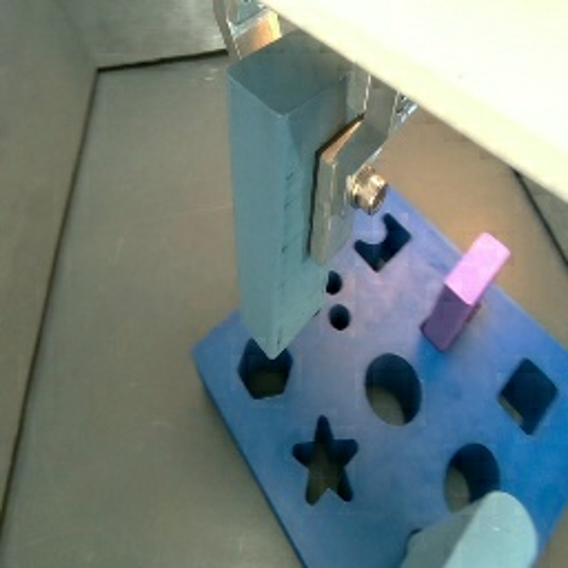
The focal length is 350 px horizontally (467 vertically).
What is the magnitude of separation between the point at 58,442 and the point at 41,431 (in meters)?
0.02

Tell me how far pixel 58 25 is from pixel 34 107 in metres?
0.14

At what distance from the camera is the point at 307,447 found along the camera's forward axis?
25.0cm

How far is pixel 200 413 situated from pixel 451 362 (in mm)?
209

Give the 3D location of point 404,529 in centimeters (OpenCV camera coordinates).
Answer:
(8.1, 11.6, 21.9)

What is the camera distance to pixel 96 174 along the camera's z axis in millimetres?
442

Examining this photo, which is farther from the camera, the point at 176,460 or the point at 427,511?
the point at 176,460

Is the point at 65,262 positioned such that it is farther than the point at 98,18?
No

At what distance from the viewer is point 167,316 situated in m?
0.35

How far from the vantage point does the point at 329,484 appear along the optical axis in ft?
0.90

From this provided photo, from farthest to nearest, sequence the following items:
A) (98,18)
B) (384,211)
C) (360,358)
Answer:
(98,18), (384,211), (360,358)

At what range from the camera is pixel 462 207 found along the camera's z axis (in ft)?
1.31

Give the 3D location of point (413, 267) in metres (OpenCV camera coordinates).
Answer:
(0.120, -0.013, 0.305)

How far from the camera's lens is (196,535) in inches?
10.43

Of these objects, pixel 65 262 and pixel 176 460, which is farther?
pixel 65 262

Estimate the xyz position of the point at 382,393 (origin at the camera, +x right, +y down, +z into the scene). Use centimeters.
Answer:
(9.2, 7.0, 30.3)

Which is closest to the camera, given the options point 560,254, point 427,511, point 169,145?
point 427,511

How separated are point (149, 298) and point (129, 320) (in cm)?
2.6

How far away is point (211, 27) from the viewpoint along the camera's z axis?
1.762ft

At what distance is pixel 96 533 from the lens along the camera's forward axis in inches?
10.52

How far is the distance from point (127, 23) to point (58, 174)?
230mm

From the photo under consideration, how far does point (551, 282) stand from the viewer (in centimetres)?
35.2

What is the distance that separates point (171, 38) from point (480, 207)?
0.48 meters
